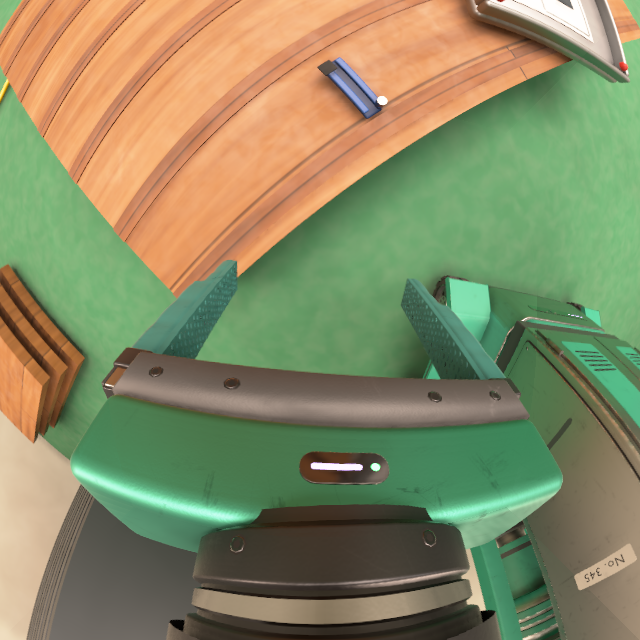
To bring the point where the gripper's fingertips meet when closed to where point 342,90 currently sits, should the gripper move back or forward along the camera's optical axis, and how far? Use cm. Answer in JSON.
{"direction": "forward", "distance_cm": 3.8}

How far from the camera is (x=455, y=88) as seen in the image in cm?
24.2

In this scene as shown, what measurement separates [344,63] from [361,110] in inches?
2.76

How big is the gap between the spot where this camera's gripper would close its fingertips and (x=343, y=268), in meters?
0.347

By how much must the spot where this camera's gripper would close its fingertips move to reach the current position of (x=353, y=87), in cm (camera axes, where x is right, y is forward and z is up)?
(3.9, 4.4, 25.3)

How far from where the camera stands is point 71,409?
2.637 feet

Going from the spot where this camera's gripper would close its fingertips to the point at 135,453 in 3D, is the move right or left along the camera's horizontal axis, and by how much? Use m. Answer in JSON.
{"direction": "left", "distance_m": 0.042}

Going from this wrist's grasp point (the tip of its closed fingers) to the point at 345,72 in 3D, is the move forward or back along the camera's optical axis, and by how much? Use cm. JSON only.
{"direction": "forward", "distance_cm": 3.1}

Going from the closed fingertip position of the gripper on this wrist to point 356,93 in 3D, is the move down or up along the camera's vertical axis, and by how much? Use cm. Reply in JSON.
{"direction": "up", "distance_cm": 24.6}

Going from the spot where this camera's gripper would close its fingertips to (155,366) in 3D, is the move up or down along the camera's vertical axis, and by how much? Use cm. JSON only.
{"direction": "down", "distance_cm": 4.2}

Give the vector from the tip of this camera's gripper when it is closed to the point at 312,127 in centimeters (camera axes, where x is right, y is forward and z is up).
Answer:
(-1.1, 7.6, 20.8)

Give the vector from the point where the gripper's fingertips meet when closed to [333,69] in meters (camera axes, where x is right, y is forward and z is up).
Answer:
(0.014, 0.018, 0.258)

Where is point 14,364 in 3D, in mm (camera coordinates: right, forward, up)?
(-871, 431, -127)

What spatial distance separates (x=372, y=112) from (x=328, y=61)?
0.277 ft

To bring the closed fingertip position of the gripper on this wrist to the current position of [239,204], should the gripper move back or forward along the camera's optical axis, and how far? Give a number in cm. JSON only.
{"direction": "forward", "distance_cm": 12.3}

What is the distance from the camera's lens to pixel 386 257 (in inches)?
20.91

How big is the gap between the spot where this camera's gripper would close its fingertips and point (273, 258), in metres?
0.349

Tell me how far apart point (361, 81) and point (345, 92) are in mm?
29

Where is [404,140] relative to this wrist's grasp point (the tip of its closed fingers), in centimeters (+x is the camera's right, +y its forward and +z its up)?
(10.6, 8.2, 19.9)

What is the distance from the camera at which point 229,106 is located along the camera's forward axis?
26.0 centimetres
